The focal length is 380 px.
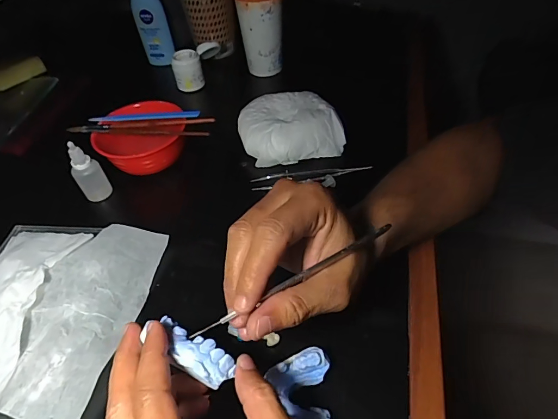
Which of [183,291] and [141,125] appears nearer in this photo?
[183,291]

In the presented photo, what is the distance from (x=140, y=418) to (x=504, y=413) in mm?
539

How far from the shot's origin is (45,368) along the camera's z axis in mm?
304

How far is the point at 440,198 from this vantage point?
0.33 m

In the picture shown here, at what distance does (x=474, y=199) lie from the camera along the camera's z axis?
1.169ft

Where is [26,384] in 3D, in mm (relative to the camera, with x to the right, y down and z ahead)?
(-196, 136, 294)

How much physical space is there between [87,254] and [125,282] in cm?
4.5

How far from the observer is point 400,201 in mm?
311

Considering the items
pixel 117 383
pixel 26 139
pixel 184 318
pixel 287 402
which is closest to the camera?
pixel 117 383

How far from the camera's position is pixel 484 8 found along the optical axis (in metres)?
0.75

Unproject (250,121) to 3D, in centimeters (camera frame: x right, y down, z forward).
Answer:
(-3.5, -10.9, 47.0)

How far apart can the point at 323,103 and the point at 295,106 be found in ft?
0.12

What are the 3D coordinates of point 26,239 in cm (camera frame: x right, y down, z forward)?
(-26.1, 3.1, 39.2)

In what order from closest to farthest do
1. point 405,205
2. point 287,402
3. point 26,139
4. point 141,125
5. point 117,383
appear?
point 117,383 → point 287,402 → point 405,205 → point 141,125 → point 26,139

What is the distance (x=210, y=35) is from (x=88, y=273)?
1.498 ft

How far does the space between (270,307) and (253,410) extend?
0.06 meters

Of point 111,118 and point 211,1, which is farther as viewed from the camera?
point 211,1

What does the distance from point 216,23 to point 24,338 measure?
525 mm

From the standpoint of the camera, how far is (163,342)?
214 mm

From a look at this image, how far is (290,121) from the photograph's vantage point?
46.1 centimetres

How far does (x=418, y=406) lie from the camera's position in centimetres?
27.3

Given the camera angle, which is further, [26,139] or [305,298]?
[26,139]

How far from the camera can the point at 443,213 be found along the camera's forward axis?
1.112 feet
